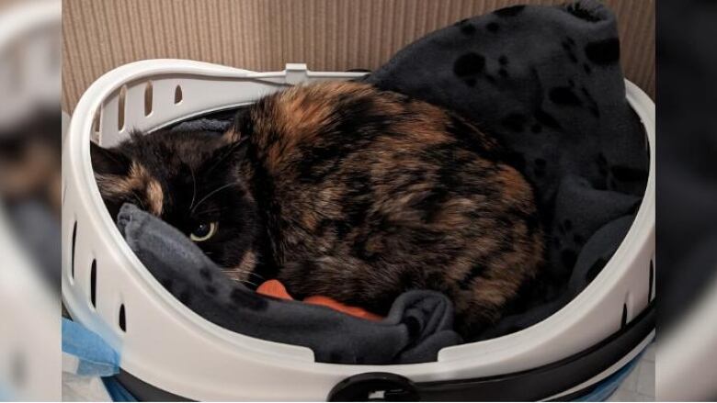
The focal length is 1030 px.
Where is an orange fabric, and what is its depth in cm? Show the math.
Pixel: (315, 300)
Endpoints: (259, 285), (382, 319)
Size in pixels = √((382 - 259)² + (319 - 285)²) = 128 px
Physical size ≈ 9.8 cm
Depth = focal length × physical size / size in pixels = 1030 × 9.8 / 128 = 78.9 cm
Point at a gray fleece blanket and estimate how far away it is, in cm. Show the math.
Pixel: (289, 318)
Endpoints: (120, 229), (457, 342)
Size in pixels = √((457 - 120)² + (342 - 229)²) = 355 px
Physical size ≈ 24.7 cm
Depth = focal length × physical size / size in pixels = 1030 × 24.7 / 355 = 71.7 cm
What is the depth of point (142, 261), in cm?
72.1
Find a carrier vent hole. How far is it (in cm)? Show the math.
Pixel: (73, 251)
Endpoints: (72, 278), (75, 221)
Size in pixels = √((75 - 72)² + (278 - 221)²) = 57 px
Physical size ≈ 4.1 cm
Depth = focal length × physical size / size in pixels = 1030 × 4.1 / 57 = 74.1 cm
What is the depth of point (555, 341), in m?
0.710
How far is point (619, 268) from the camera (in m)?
0.713
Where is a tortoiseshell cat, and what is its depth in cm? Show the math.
Pixel: (342, 199)
Endpoints: (92, 155), (540, 232)
Size in pixels = √((540 - 92)² + (232 - 155)²) = 455 px
Physical size ≈ 34.8 cm
Depth = focal length × physical size / size in pixels = 1030 × 34.8 / 455 = 78.8 cm
